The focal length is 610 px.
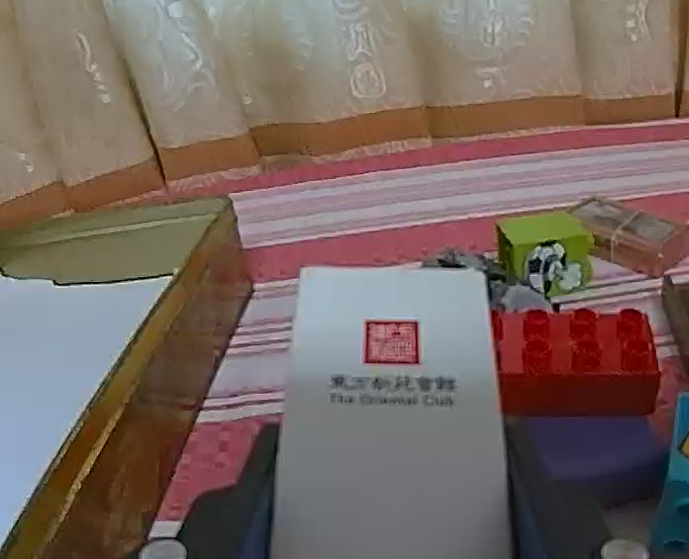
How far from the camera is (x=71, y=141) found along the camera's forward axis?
503 millimetres

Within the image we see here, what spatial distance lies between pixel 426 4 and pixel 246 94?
0.178m

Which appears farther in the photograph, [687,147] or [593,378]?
[687,147]

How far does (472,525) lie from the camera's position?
9.3cm

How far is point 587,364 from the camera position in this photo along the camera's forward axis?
17.0 cm

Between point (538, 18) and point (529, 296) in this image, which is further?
point (538, 18)

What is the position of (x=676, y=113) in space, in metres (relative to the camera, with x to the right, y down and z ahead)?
(0.337, -0.173, 0.536)

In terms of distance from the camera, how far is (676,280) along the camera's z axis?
0.273 meters

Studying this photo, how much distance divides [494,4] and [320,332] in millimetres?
457

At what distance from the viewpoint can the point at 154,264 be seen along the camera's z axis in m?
0.348

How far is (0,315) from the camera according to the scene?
0.334 metres

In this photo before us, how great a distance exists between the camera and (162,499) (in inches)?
7.90

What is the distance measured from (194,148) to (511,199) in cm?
28.2

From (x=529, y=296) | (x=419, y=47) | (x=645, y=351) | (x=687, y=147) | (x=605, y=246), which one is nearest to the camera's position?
(x=645, y=351)

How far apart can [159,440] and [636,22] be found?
0.536 m

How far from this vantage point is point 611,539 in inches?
3.00

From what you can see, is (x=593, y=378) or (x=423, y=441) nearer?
(x=423, y=441)

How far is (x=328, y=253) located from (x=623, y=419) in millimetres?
224

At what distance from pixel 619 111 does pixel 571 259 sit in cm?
34.5

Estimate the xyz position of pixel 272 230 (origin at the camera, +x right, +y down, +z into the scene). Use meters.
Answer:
(-0.050, -0.034, 0.416)

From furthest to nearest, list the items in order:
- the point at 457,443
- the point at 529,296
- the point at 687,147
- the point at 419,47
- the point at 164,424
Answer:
the point at 419,47 → the point at 687,147 → the point at 529,296 → the point at 164,424 → the point at 457,443

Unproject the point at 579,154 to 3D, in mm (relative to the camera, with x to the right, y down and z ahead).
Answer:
(192, -104, 463)

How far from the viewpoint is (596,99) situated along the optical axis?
53.0 cm
